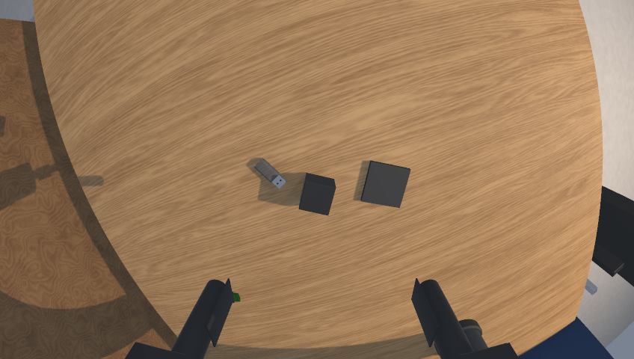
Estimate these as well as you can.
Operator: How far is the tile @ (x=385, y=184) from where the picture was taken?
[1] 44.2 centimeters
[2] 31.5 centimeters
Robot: 2
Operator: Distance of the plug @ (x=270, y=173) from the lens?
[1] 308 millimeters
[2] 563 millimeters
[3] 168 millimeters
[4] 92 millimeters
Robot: 1
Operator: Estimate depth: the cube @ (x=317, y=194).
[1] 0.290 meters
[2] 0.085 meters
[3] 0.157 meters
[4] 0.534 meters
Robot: 1
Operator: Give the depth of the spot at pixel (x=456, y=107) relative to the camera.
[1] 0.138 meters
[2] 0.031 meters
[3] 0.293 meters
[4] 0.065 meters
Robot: 3
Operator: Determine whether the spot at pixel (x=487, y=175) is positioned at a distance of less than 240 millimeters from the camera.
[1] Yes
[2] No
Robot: 2
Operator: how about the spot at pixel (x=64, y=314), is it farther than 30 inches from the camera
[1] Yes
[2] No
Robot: 2
